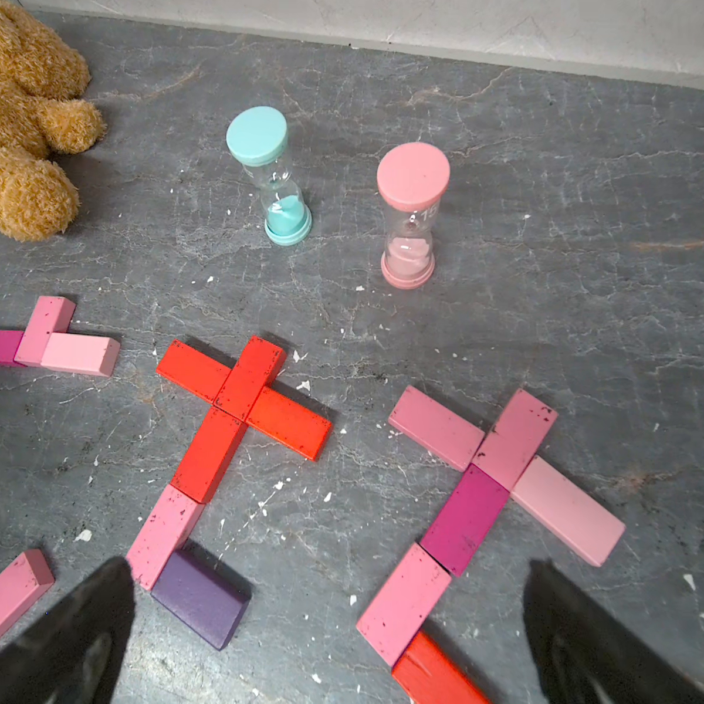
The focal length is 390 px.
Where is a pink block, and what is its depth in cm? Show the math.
Pixel: (548, 494)
Edge pixels: (552, 530), (583, 492)
Span in pixels = √((583 − 552)² + (530 − 492)²) = 49 px
True span ≈ 3.0 cm
Distance from the camera = focal length × true span ÷ span in pixels = 390 × 3.0 ÷ 49 = 23.9 cm
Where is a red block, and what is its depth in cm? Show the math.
Pixel: (215, 443)
Edge pixels: (188, 446), (227, 465)
Span in pixels = √((227 − 188)² + (465 − 446)²) = 43 px
True span ≈ 3.3 cm
Distance from the camera = focal length × true span ÷ span in pixels = 390 × 3.3 ÷ 43 = 29.9 cm
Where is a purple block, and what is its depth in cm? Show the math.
Pixel: (466, 519)
Edge pixels: (438, 562), (491, 479)
Span in pixels = √((491 − 438)² + (562 − 479)²) = 98 px
True span ≈ 5.9 cm
Distance from the camera = focal length × true span ÷ span in pixels = 390 × 5.9 ÷ 98 = 23.5 cm
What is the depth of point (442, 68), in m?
0.402
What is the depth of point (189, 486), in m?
0.283
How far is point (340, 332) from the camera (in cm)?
32.1
